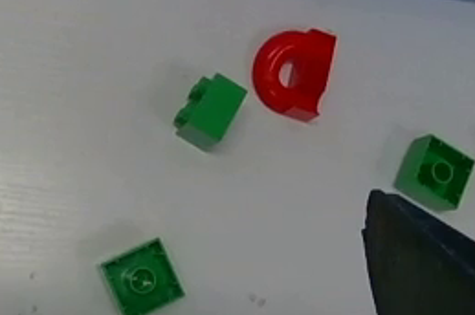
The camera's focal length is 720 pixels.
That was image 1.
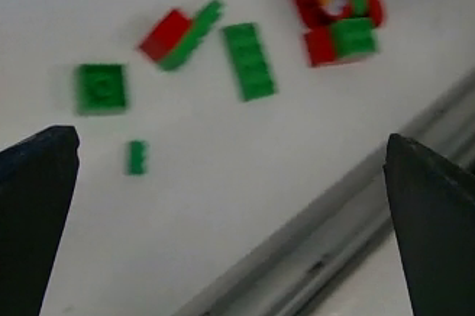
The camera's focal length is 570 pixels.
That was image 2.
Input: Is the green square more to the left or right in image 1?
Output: Left.
